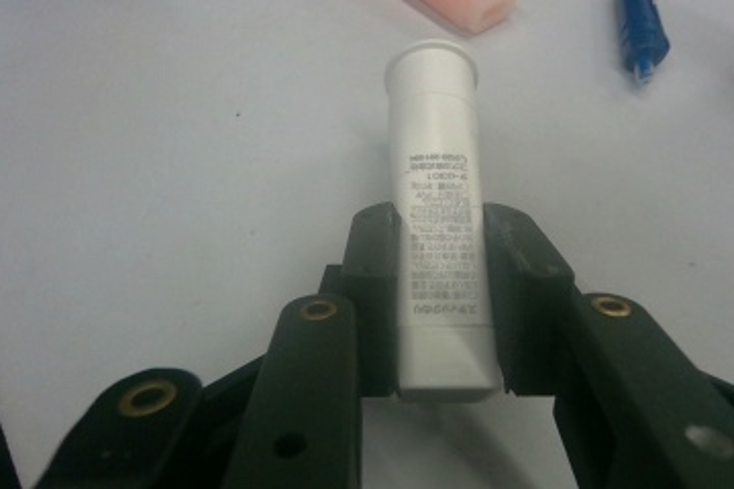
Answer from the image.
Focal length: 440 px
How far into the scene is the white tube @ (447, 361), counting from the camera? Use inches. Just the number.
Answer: 3.2
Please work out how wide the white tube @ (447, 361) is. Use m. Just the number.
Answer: 0.017
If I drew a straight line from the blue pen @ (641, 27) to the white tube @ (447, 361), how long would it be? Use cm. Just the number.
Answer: 15.4
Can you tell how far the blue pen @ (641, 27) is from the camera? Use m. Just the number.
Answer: 0.163
